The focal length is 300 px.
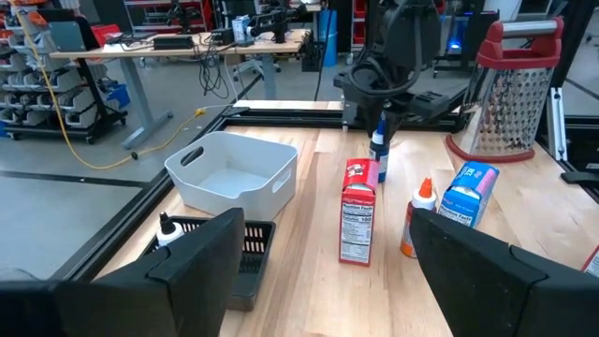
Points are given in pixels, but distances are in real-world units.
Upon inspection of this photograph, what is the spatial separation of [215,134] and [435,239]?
53.8cm

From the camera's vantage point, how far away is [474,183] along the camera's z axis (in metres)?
0.325

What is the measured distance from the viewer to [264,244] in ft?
1.349

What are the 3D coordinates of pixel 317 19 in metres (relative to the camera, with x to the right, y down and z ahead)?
(0.186, -1.788, 3.547)

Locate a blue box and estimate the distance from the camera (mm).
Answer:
(465,191), 321 mm

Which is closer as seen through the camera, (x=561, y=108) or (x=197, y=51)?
(x=561, y=108)

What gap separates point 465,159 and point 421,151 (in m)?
0.085

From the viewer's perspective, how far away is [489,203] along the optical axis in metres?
0.490

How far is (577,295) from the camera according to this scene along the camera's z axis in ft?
0.163

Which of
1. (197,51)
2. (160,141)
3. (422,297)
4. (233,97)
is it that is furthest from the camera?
(233,97)

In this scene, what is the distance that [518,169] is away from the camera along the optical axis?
56.7 cm

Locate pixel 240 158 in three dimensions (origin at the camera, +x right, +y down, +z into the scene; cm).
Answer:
(-12.1, -2.4, 59.2)

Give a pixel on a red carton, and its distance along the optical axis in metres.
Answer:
[360,211], 0.347 metres

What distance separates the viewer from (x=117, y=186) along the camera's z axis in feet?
6.897

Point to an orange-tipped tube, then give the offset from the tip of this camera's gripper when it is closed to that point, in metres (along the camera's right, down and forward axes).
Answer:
(424,200), offset (0.137, 0.016, 0.253)

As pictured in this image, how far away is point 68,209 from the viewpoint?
1.911m

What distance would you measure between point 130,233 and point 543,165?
747 mm

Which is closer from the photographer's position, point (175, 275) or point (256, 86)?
point (175, 275)

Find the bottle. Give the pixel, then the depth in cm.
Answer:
(378,149), 52.0 cm

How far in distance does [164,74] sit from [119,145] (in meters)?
2.185

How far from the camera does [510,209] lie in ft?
1.565
